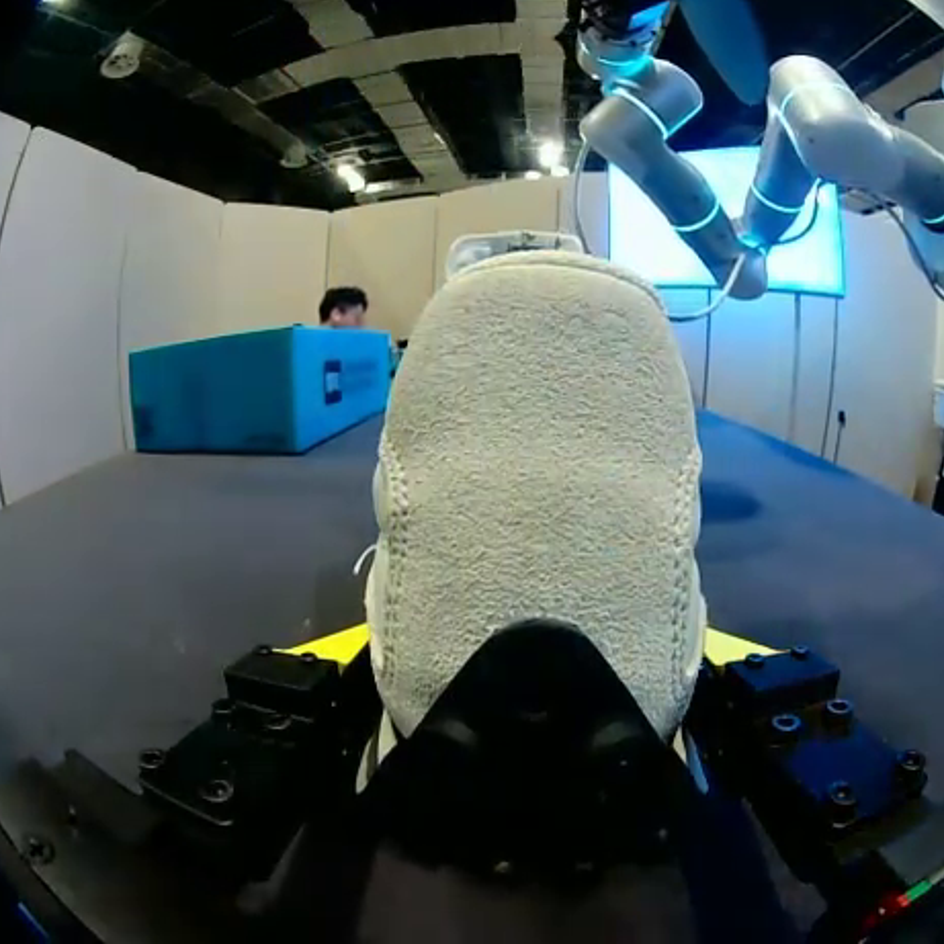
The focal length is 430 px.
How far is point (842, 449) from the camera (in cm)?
206.6
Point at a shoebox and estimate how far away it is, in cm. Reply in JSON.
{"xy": [281, 390], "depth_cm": 40.6}
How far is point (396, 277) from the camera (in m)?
2.418
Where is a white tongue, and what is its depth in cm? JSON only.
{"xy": [535, 478], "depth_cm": 8.2}
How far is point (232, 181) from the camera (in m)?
3.266
